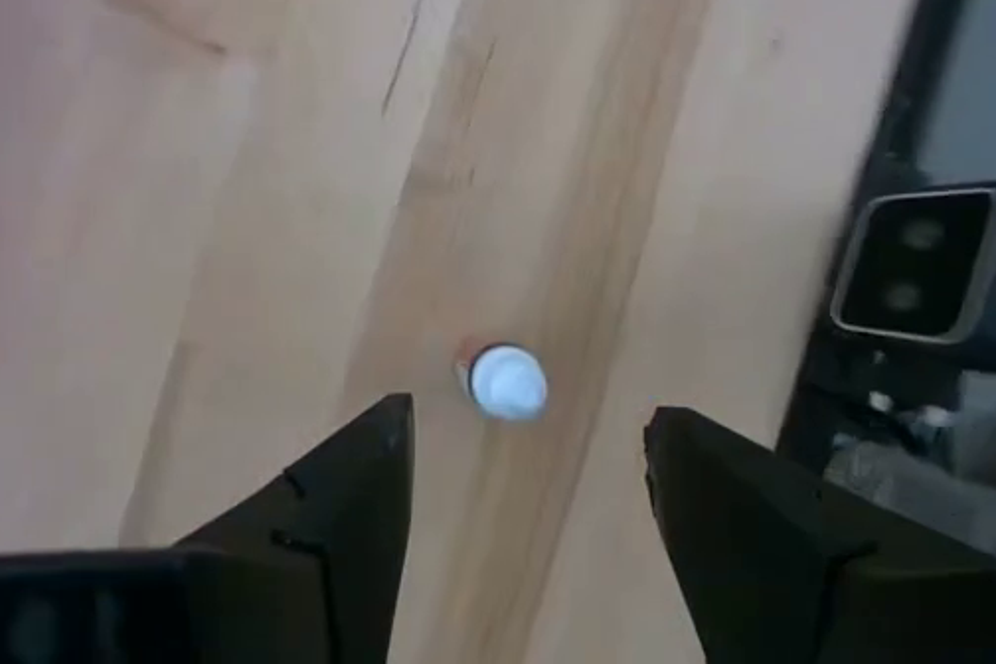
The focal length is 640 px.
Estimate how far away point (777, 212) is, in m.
0.21
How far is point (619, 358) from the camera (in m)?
0.20
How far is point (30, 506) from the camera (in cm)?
17.0
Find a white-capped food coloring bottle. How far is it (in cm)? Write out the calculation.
Pixel: (506, 382)
Edge pixels: (500, 342), (500, 419)
Span in pixels = 419 − 342 = 77 px
Actual span ≈ 2.0 cm
Distance = focal length × actual span ÷ span in pixels = 640 × 2.0 ÷ 77 = 16.6 cm
